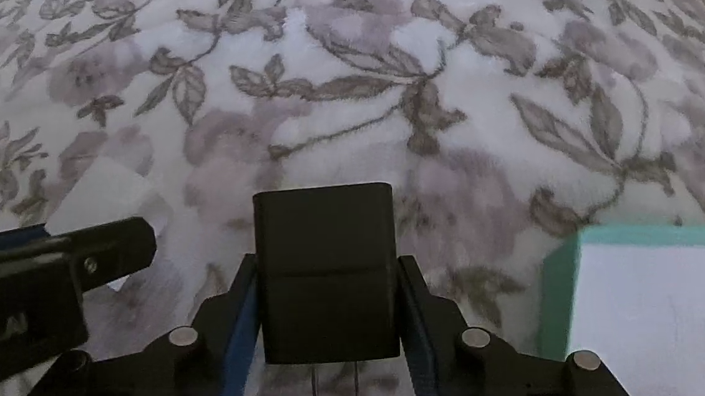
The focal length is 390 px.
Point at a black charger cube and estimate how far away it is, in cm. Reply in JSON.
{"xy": [325, 252], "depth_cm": 9.9}
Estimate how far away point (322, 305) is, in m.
0.09
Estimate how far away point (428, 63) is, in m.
0.17
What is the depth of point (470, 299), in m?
0.12
